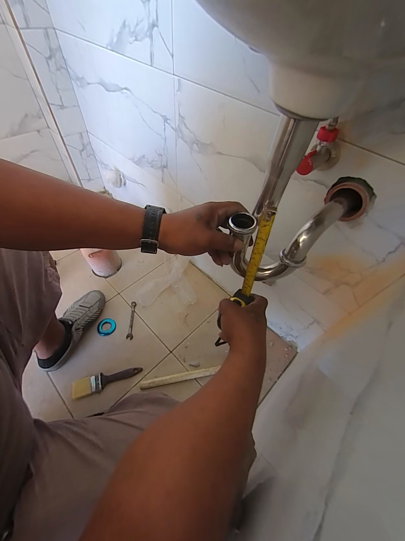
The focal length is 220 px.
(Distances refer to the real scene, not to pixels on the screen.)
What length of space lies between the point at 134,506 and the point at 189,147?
25.24 inches

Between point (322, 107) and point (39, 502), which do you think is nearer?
point (322, 107)

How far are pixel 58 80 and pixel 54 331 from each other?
35.07 inches

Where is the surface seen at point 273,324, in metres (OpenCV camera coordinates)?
(0.238, 0.180, 0.747)

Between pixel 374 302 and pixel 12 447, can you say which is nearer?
pixel 12 447

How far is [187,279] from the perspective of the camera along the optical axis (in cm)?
87.4

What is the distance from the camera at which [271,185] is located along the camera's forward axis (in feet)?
0.909

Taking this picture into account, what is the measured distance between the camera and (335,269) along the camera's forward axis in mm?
465

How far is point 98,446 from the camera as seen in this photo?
0.274 m

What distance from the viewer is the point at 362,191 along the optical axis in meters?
0.350

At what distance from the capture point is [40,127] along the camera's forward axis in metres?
0.946

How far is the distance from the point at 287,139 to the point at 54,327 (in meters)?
0.720

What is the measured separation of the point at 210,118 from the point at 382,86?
0.318 meters

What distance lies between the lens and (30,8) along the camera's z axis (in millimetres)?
677

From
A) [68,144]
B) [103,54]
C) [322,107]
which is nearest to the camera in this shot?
[322,107]

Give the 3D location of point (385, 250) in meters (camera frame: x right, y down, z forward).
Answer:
(0.314, -0.034, 0.381)

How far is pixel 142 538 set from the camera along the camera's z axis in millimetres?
159

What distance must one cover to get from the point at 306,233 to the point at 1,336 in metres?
0.513

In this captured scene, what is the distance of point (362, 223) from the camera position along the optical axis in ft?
1.248

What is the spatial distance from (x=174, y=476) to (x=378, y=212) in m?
0.441

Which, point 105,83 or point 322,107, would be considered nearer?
point 322,107

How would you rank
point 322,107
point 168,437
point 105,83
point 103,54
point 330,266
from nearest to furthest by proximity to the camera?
point 322,107 < point 168,437 < point 330,266 < point 103,54 < point 105,83

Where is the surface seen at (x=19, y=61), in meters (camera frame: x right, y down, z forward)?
(-0.639, -0.730, 0.776)
